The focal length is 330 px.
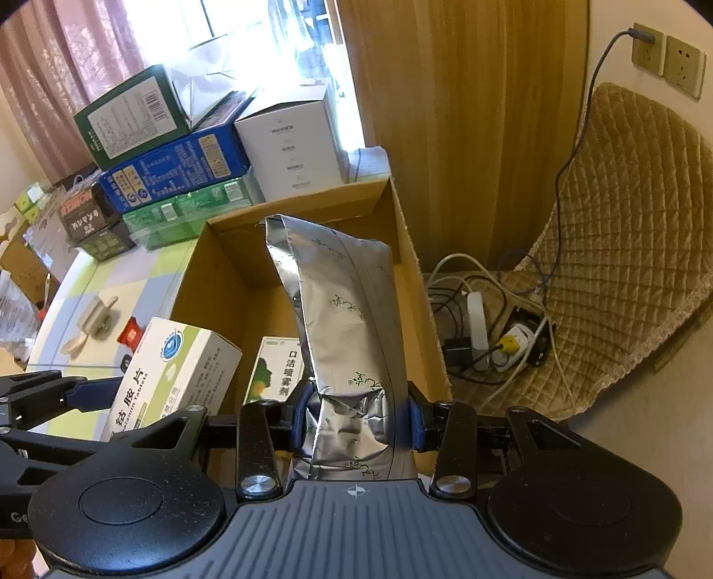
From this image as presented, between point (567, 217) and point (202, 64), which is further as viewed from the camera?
point (567, 217)

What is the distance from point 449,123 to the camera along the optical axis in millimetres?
576

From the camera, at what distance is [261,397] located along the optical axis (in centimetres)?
30.7

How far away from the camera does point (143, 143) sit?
0.39m

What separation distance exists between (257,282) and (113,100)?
364mm

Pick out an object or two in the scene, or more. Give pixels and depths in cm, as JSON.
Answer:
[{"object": "tablet box", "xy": [174, 370], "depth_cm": 14.3}, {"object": "quilted chair", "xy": [624, 250], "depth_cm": 43.0}, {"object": "power strip", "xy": [479, 330], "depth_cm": 65.5}, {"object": "silver foil pouch", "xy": [343, 321], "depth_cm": 10.5}]

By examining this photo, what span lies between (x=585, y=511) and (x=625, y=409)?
0.77 meters

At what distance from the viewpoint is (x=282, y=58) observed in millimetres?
1505

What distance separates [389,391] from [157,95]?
18.95 inches

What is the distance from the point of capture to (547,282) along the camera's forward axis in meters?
0.71

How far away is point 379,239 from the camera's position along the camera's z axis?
14.95 inches

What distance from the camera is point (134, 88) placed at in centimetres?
31.0

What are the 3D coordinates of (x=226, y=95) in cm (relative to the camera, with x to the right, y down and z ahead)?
(-23.0, -38.0, 47.3)

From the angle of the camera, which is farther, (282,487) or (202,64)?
(202,64)

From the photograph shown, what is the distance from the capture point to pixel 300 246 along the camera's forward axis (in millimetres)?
116

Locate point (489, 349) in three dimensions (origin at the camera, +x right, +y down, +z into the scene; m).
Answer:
(0.272, 0.083, 0.633)

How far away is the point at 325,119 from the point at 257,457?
44.7 centimetres

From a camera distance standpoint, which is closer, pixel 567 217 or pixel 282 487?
pixel 282 487
